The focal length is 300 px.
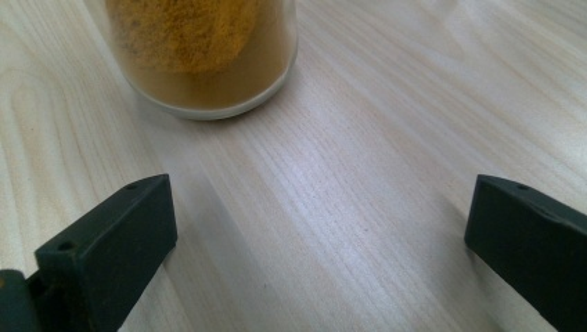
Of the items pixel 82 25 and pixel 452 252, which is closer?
pixel 452 252

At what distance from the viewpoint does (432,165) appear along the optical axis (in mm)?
136

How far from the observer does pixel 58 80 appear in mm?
159

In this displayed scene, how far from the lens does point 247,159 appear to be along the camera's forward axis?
138mm

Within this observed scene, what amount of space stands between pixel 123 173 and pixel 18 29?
12.6cm

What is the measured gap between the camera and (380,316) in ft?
0.356

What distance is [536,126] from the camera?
0.476 feet

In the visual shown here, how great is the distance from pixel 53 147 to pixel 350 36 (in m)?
0.163

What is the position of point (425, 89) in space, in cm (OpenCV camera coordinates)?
(6.9, -4.0, 15.6)

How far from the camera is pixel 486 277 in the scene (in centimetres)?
11.4

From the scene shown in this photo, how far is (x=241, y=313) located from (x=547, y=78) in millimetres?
191

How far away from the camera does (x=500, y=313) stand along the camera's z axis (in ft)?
0.357

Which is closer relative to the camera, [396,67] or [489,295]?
[489,295]

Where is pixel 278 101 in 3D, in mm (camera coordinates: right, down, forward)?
(-7, -32, 152)

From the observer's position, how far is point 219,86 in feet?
0.424

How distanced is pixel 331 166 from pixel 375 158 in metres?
0.021
